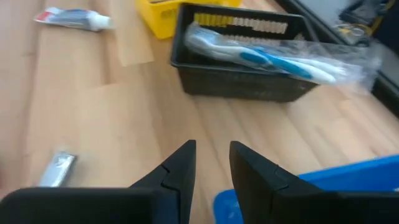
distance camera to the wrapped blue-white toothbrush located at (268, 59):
190 mm
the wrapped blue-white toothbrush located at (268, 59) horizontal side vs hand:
right
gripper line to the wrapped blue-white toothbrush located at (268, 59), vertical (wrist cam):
up 37 mm
